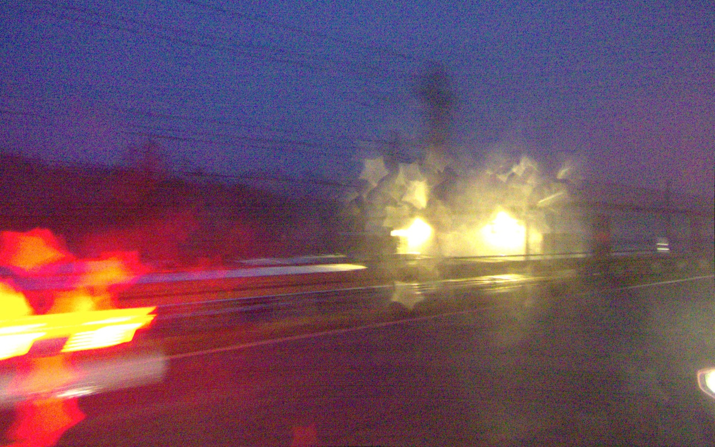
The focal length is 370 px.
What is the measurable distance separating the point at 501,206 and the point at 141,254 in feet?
175

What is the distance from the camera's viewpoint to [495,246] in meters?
52.1

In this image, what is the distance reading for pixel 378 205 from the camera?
256ft

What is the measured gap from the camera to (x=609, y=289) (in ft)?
31.5

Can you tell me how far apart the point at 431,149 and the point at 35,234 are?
982 centimetres

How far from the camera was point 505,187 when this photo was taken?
5073 cm

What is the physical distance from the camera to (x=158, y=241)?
1958 millimetres

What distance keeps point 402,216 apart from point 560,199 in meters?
31.1

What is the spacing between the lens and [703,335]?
563 centimetres

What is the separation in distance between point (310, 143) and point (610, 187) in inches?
1851

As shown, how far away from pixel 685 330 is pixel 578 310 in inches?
63.1

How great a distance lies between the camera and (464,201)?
188 feet

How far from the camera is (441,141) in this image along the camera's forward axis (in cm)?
1061

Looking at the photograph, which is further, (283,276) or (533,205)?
(533,205)

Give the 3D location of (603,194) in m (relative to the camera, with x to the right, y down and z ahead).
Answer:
(29.63, -3.68, 44.57)

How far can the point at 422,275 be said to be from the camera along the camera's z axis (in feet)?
24.2

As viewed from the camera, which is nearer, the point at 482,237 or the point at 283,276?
the point at 283,276

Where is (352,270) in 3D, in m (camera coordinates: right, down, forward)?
(-0.14, 0.76, 6.49)

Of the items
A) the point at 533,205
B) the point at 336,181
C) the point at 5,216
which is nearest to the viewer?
the point at 5,216

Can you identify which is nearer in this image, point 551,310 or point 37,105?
point 37,105

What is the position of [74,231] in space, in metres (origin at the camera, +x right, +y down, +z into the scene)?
(-1.36, 0.03, 1.75)

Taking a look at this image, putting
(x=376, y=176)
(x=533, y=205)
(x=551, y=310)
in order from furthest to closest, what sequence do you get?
(x=533, y=205) → (x=376, y=176) → (x=551, y=310)

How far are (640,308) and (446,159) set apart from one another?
5.77m
